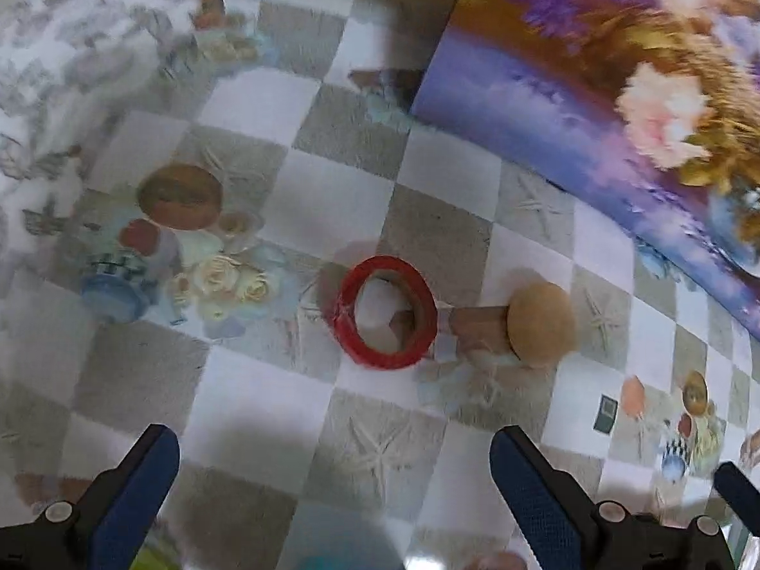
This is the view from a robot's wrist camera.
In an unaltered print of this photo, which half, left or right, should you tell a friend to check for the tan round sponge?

right

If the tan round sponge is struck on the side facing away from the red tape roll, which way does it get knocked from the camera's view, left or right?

left

